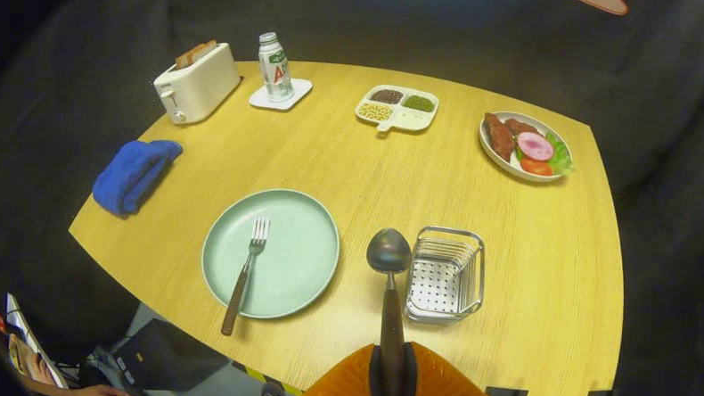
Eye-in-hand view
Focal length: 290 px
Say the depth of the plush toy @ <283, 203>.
not in frame
